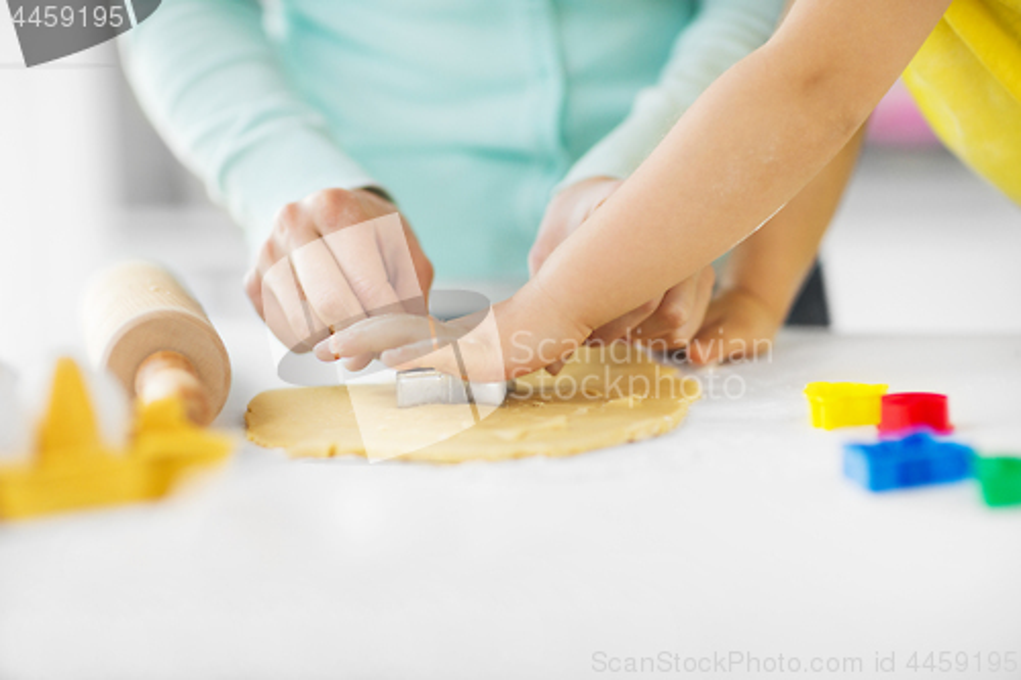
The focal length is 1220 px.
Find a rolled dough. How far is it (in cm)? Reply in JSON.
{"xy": [503, 433], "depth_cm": 59.4}
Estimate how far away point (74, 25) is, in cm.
64.2
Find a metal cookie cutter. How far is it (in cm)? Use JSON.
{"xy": [446, 389], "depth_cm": 64.6}
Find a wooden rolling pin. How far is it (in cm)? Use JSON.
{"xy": [156, 340], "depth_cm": 60.2}
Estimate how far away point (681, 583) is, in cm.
47.6
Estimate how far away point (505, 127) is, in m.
0.93
